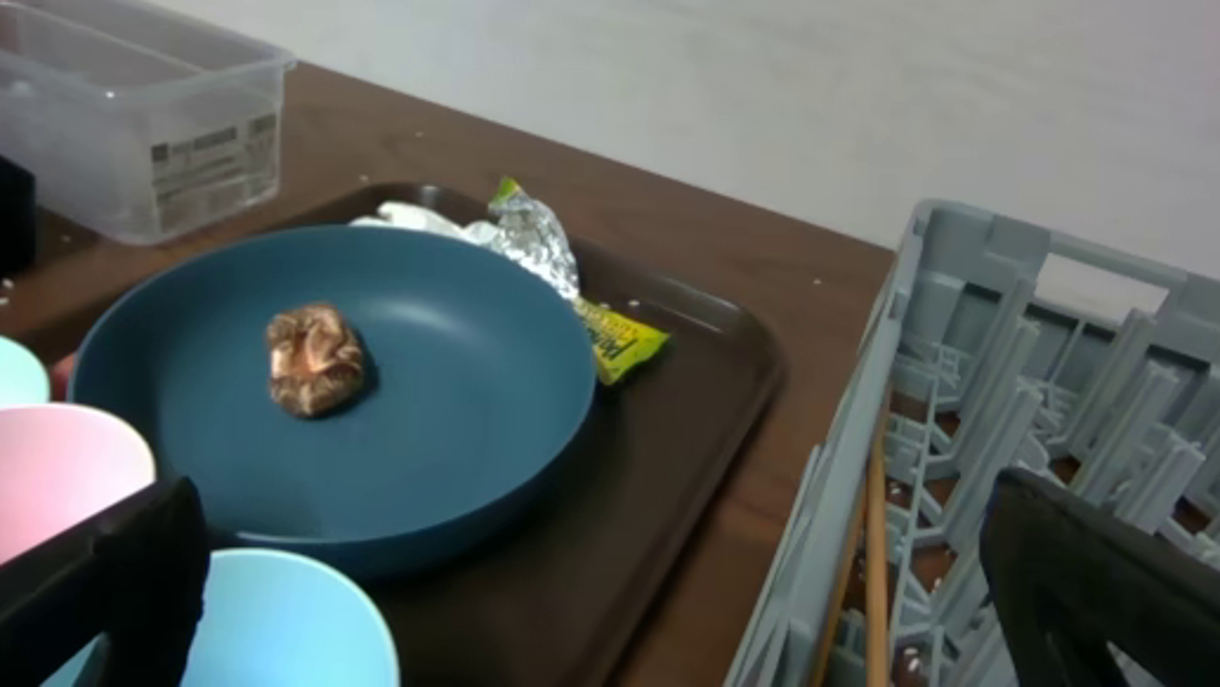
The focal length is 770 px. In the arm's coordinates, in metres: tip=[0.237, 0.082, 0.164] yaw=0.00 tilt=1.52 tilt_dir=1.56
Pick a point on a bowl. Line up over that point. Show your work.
Bowl: at (374, 487)
Spot straight below the gripper: below the picture
Gap right in the picture ≈ -0.072 m
Gap up in the picture ≈ 0.165 m
Picture right, in the arm's axes = (cos(yaw), sin(yaw)) = (cos(0.00), sin(0.00)) = (1.000, 0.000)
Picture up, in the arm's axes = (-sin(yaw), cos(yaw)) = (0.000, 1.000)
Move = gap right × picture right + gap up × picture up = -0.072 × (1.000, 0.000) + 0.165 × (0.000, 1.000) = (-0.072, 0.165) m
Goal = tip + move = (0.237, 0.082) + (-0.072, 0.165) = (0.165, 0.247) m
Length of the move = √((-0.072)² + 0.165²) = 0.180 m
Lined up before the move (within 0.02 m)? 0.180 ≥ 0.02, so no
